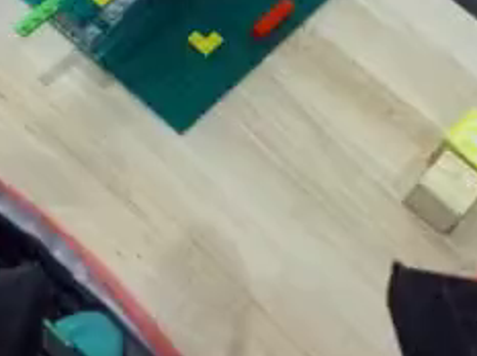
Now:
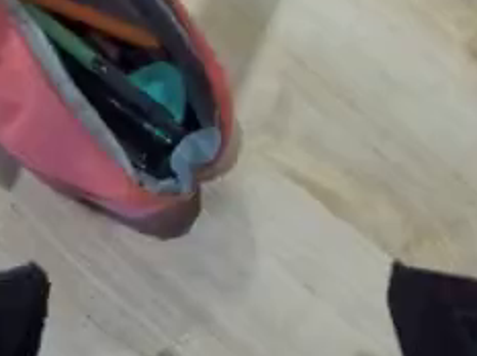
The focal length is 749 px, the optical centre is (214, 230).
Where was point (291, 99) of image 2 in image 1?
[248, 352]
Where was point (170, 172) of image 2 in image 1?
out of view
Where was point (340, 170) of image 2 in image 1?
out of view
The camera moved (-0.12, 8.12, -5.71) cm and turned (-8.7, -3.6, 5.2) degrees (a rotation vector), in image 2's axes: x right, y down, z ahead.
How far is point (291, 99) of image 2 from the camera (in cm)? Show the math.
In image 1: (248, 352)
Lens distortion: small
Corrected for the turn = (248, 352) rotated by (8.7, 3.6, -5.2) degrees = (300, 232)
Shift in y = 232 - 99 = 133 px
Pixels from centre = 232 - 230 = 2 px
Depth = (focal length * move down - pixels from centre * move ahead) / shift = (749 * 8.12 - 2 * (-5.71)) / 133 = (6081.88 - (-11.42)) / 133 = 6093.3 / 133 = 45.8 cm
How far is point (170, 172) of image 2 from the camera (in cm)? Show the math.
In image 1: out of view, so can't triangulate
Depth by eye ≈ 40.5 cm
